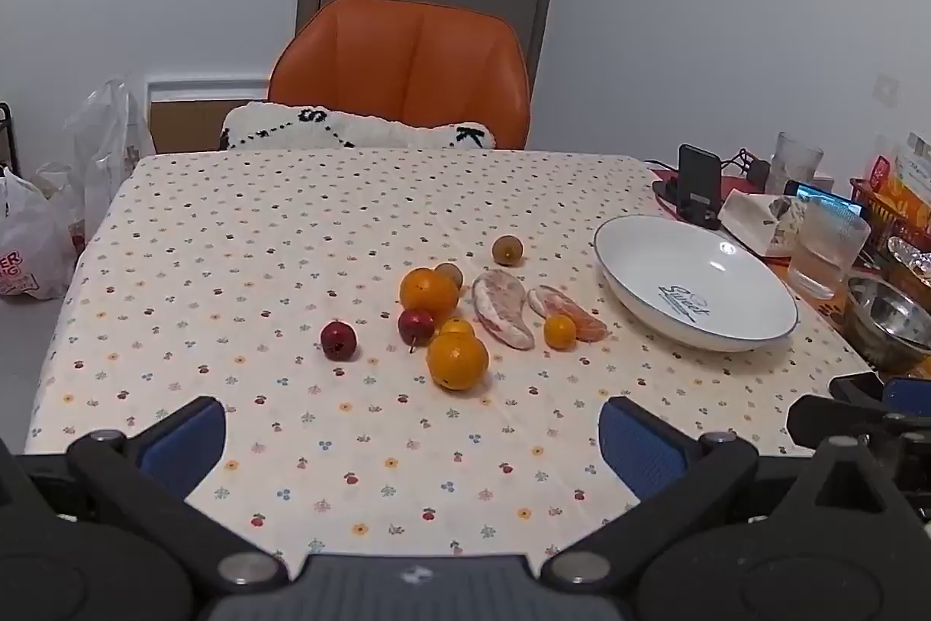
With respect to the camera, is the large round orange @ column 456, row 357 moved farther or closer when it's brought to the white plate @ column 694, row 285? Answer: Farther
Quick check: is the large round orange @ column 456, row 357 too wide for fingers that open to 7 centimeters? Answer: No
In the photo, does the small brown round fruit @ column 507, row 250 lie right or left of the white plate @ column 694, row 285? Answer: Left
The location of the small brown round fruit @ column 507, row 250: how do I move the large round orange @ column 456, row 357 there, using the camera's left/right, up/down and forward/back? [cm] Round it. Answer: Right 6 centimeters, up 7 centimeters and forward 15 centimeters
